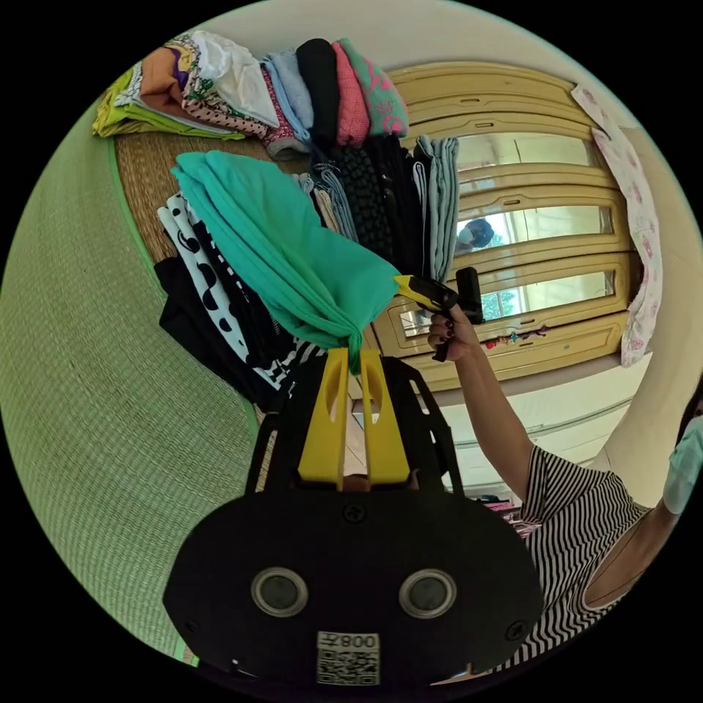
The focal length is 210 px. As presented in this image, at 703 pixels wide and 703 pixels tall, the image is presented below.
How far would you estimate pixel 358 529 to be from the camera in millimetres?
43

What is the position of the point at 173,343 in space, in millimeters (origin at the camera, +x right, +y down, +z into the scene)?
(-278, -21, 245)

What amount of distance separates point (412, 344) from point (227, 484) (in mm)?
1321

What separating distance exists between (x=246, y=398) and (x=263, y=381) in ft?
0.160

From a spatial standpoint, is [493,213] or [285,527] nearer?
[285,527]

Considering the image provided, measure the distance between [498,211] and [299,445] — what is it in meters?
1.286

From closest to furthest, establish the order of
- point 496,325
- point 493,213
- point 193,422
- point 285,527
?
1. point 285,527
2. point 193,422
3. point 493,213
4. point 496,325

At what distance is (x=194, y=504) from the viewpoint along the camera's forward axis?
0.199 m

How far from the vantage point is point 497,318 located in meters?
1.125

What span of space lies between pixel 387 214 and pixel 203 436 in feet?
2.187

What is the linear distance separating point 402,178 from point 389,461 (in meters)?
0.656

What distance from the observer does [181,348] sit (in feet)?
0.841

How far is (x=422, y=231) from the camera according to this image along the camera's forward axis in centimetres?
49.8

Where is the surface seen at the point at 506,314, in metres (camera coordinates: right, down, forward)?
(0.972, -0.272, 1.092)

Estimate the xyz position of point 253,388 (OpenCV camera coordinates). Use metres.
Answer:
(-0.166, 0.052, 0.317)

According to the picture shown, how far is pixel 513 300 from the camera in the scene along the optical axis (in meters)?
1.023

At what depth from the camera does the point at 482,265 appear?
3.137 feet

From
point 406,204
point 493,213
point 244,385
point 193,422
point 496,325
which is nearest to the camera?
point 193,422

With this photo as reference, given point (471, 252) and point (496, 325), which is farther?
point (496, 325)

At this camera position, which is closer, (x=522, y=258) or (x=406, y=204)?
(x=406, y=204)

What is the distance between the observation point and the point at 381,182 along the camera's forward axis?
1.475ft

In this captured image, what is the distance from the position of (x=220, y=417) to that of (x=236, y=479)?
10.7 cm

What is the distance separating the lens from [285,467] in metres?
0.063
